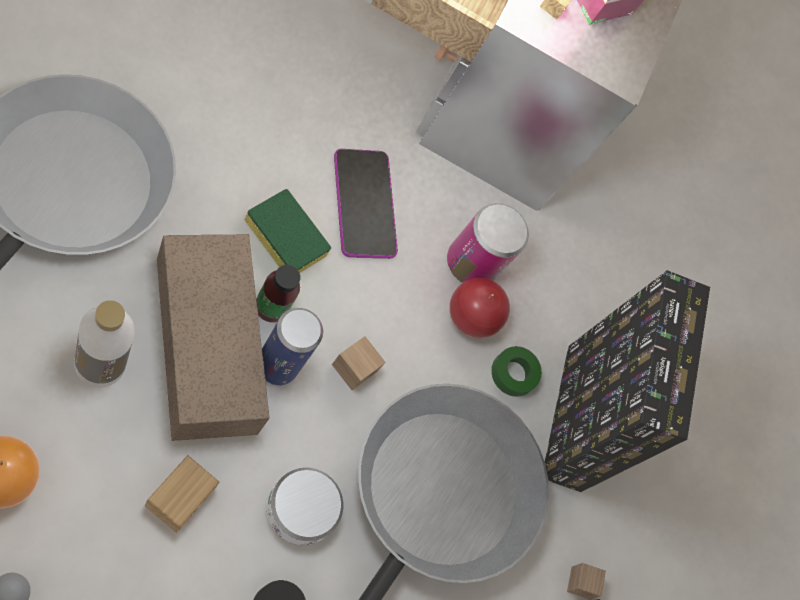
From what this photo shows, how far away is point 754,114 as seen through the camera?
5.919ft

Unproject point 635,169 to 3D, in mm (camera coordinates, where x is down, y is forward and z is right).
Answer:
(-189, 1699, 340)

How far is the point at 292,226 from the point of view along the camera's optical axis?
1473 millimetres

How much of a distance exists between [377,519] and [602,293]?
0.462m

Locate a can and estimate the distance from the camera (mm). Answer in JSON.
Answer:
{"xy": [291, 345], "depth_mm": 1302}

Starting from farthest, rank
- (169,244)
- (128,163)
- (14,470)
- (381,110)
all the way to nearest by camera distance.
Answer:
1. (381,110)
2. (128,163)
3. (169,244)
4. (14,470)

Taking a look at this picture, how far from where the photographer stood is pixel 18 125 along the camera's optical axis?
143.9 centimetres

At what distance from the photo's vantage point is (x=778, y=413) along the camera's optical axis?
5.313ft

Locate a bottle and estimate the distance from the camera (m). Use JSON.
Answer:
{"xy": [103, 344], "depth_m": 1.243}

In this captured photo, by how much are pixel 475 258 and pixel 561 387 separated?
207 mm

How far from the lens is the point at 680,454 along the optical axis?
155.1cm

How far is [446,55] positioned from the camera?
63.29 inches

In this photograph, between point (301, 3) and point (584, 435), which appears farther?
point (301, 3)

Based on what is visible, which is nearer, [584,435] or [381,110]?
[584,435]

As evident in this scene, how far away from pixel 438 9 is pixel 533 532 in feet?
2.071

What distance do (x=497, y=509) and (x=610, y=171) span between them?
53.5 centimetres

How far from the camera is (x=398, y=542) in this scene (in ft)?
4.564

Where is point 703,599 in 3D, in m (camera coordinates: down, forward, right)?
(0.378, 1.485, 0.383)

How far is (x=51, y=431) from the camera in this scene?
1.324 m
